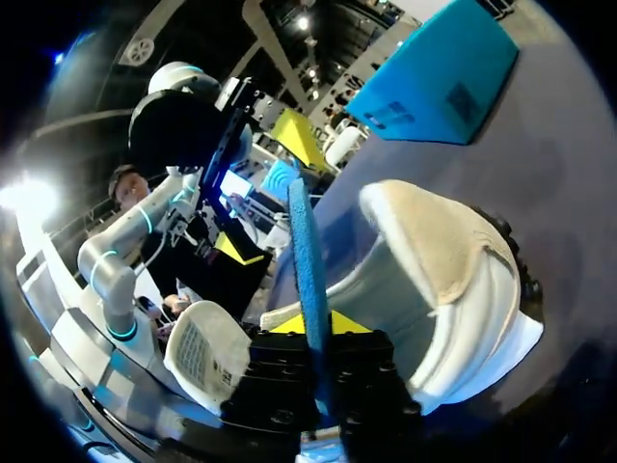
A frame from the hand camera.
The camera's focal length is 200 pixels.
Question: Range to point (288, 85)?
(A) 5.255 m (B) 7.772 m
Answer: (A)

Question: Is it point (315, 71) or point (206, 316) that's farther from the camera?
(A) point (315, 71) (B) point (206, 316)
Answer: (A)

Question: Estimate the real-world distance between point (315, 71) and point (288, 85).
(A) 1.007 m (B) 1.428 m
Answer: (A)

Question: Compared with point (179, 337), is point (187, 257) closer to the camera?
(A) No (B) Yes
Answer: (A)

